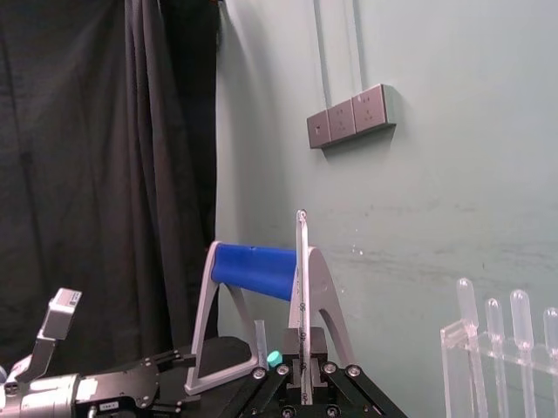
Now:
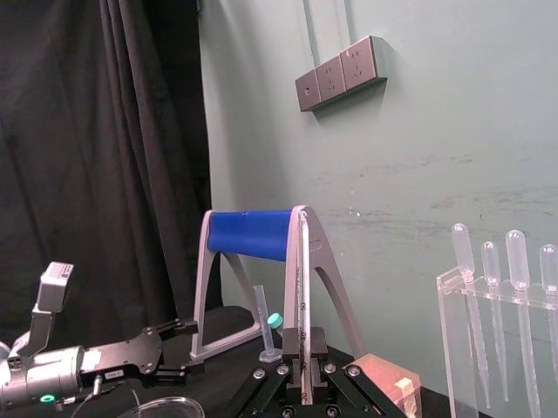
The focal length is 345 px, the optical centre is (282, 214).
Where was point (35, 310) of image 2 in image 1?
[39, 336]
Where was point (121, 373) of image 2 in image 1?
[116, 405]
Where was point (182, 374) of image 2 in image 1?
[178, 410]
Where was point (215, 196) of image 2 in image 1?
[219, 223]
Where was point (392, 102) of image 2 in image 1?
[400, 147]
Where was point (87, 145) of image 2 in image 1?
[99, 166]
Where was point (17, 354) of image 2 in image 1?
[14, 380]
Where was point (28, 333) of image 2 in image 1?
[28, 359]
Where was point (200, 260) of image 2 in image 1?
[203, 291]
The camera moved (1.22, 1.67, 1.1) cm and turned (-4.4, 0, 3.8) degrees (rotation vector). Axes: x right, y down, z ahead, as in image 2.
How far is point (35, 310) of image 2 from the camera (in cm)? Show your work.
In image 1: (39, 336)
Lens distortion: small
With the camera's turn undone = (39, 336) rotated by (4.4, 0, -3.8) degrees = (53, 322)
Disparity in x = 53 - 35 = 18 px
Pixels from centre = 53 - 282 = -229 px
Depth = (focal length * move right - pixels from centre * move ahead) / disparity = (345 * 1.22 - (-229) * 1.1) / 18 = (420.9 - (-251.9)) / 18 = 672.8 / 18 = 37.4 cm
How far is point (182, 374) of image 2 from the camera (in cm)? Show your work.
In image 1: (178, 410)
Lens distortion: small
With the camera's turn undone = (178, 410) rotated by (4.4, 0, -3.8) degrees = (194, 382)
Disparity in x = 194 - 182 = 12 px
Pixels from centre = 194 - 282 = -88 px
Depth = (focal length * move right - pixels from centre * move ahead) / disparity = (345 * 1.22 - (-88) * 1.1) / 12 = (420.9 - (-96.8)) / 12 = 517.7 / 12 = 43.1 cm
